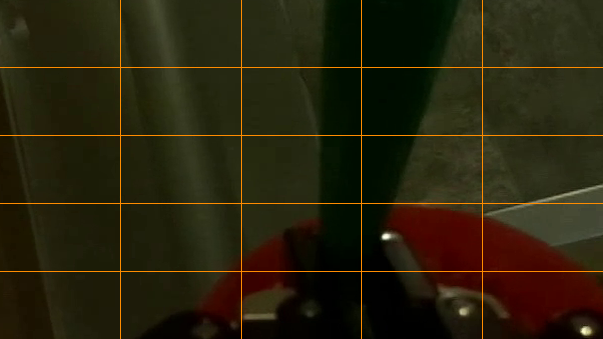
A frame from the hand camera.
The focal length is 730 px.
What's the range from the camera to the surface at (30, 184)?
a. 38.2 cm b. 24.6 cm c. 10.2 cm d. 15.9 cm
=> b
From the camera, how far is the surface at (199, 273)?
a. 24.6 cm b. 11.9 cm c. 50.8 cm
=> a
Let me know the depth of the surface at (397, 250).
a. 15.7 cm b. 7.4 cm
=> a
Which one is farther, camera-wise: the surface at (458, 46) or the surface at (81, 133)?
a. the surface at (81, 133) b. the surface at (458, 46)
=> b
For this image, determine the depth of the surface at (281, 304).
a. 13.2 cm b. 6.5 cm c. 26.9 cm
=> a
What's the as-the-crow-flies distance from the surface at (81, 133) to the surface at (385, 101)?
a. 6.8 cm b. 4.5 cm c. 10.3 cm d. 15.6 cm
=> d
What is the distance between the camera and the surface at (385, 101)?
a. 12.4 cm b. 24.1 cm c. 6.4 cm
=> a
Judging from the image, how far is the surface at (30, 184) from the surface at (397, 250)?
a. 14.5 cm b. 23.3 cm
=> a
